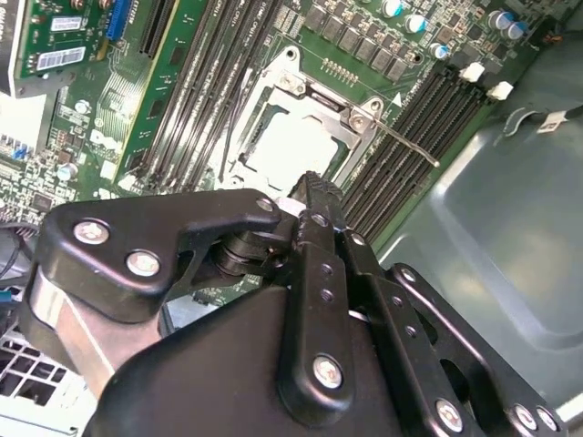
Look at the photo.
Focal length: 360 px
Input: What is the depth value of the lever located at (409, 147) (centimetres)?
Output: 21.9
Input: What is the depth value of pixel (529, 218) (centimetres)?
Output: 16.4
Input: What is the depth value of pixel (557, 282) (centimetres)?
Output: 13.9
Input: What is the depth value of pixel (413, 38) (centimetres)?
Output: 19.2
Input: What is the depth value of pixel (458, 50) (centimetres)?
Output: 19.3
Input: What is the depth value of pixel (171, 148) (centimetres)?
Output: 21.8
